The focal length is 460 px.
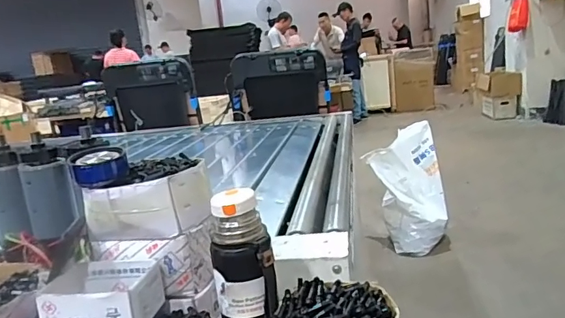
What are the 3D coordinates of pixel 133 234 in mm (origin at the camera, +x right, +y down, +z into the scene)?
(-189, 96, 599)

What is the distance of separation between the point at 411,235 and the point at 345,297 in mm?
1797

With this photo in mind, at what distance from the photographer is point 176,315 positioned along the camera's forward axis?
603mm

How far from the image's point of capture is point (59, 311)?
532 millimetres

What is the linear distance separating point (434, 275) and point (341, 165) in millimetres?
1022

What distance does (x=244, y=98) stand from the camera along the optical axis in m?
2.44

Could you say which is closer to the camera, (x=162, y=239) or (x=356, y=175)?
(x=162, y=239)

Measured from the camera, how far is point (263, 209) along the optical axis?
42.11 inches

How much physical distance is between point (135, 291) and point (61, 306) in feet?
0.28

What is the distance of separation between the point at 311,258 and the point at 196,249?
0.21 meters

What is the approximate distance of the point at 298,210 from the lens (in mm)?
978

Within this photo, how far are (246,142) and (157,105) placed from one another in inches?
24.93

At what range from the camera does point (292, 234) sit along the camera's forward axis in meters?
0.87

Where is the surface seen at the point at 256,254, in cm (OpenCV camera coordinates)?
(-3.1, 11.4, 55.3)

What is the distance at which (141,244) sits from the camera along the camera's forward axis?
24.12 inches

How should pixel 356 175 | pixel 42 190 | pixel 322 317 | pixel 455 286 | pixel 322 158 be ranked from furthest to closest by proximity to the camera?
pixel 356 175
pixel 455 286
pixel 322 158
pixel 42 190
pixel 322 317

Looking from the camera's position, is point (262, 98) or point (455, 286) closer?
point (455, 286)

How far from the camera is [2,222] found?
85.9 centimetres

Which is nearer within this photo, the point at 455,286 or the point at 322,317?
the point at 322,317

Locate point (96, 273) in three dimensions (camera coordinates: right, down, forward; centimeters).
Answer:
(-24.0, 14.9, 61.1)

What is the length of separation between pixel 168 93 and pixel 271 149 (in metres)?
1.03

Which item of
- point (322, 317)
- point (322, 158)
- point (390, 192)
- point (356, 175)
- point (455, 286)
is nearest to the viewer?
point (322, 317)

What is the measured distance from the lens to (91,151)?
60.6 centimetres
